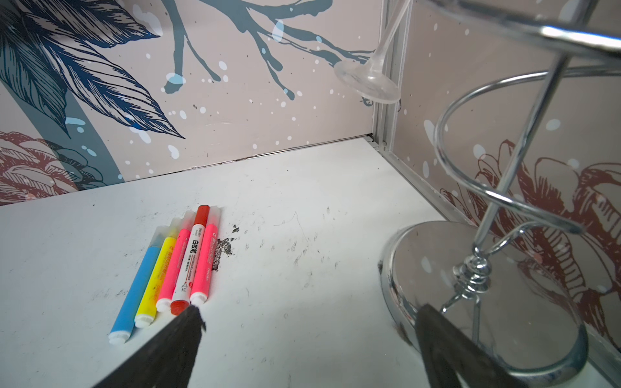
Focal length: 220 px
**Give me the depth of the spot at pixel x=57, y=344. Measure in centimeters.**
20.1cm

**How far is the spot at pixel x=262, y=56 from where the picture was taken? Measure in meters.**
0.402m

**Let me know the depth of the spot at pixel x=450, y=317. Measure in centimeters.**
17.7cm

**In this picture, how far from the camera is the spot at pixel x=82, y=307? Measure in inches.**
8.9in

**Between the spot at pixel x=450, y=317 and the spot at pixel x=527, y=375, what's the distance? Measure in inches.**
1.9in

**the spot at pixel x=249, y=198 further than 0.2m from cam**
yes

